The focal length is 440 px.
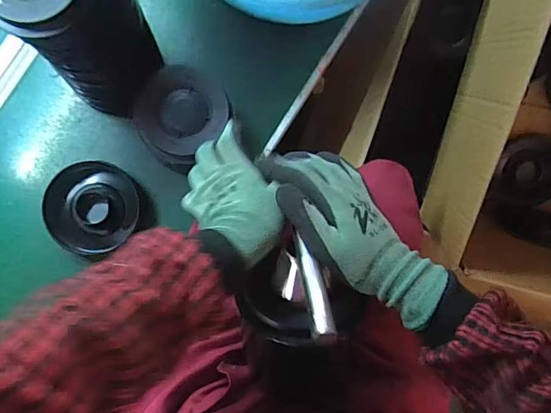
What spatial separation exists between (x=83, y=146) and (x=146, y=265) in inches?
14.89

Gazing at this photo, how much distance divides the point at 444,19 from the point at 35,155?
642 millimetres

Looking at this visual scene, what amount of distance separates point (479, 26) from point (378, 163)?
24.2 cm

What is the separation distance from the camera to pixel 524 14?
46.9 centimetres

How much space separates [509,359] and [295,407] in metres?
0.23

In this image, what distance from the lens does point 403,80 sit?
0.77 metres

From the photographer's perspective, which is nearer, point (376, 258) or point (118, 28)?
point (376, 258)

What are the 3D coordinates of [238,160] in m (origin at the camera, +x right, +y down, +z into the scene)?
(-0.033, -0.039, 0.410)

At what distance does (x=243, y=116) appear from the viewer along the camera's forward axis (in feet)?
2.07

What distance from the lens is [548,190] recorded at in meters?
0.75

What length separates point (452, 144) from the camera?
61.3 cm

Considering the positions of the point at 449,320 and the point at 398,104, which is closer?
the point at 449,320

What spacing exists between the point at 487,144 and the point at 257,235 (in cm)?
30.5

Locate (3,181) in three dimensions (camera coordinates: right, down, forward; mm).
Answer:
(-365, -29, 608)

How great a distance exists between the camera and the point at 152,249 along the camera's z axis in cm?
31.6

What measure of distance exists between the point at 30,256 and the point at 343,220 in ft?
1.51

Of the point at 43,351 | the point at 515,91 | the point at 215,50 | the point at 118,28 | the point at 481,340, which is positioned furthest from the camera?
the point at 215,50

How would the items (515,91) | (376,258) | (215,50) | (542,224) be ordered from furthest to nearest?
(542,224) > (215,50) > (515,91) > (376,258)

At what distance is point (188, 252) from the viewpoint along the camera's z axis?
1.031 ft

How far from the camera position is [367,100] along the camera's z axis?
688mm

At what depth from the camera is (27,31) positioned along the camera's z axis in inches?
17.30

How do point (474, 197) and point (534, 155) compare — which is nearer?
point (474, 197)

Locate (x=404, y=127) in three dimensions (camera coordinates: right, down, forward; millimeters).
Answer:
(222, -129, 764)
